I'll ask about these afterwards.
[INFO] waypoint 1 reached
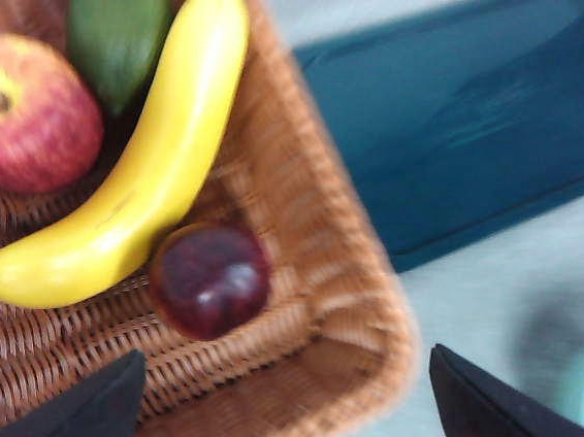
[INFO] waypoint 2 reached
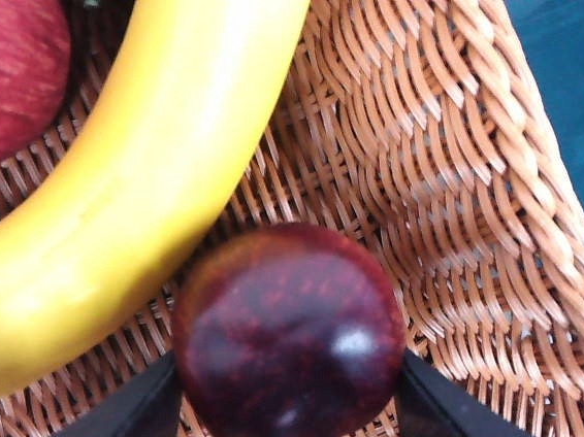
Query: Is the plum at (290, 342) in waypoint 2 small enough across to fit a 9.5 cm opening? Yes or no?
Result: Yes.
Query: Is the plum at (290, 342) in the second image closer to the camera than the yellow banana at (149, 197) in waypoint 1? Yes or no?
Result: Yes.
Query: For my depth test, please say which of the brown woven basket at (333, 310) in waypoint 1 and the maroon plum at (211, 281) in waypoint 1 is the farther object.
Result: The brown woven basket.
